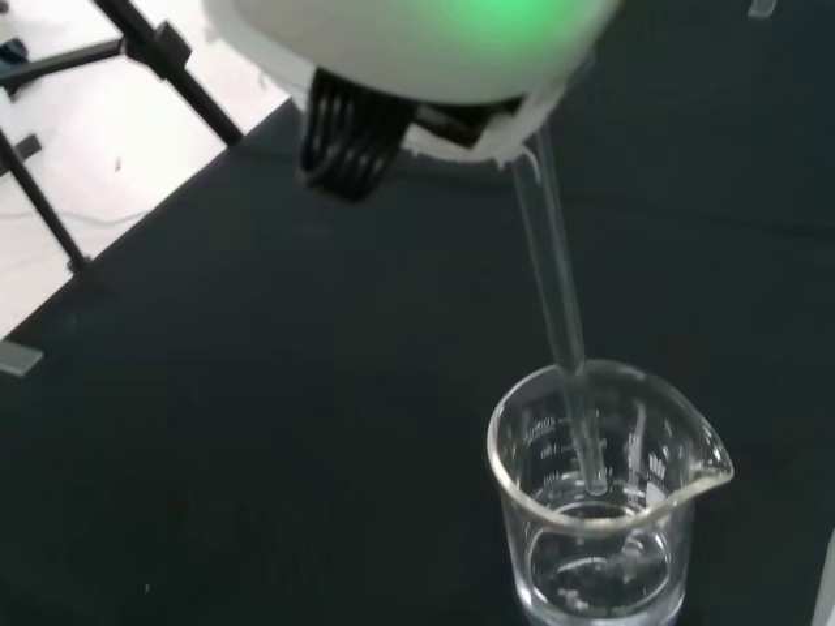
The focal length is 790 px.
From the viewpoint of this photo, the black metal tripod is 60.7 cm away.
